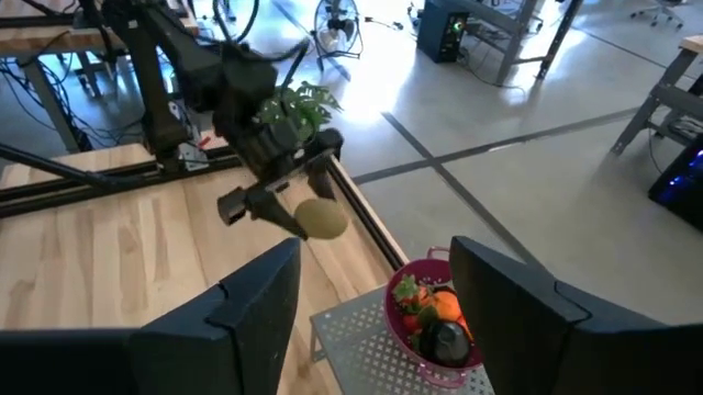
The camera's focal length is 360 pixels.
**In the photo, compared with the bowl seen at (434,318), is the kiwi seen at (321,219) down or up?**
up

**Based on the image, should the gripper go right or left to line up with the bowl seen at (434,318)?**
right

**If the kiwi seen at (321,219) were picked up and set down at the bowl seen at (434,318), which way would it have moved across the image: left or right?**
right

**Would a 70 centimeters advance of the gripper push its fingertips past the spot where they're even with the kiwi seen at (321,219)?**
yes

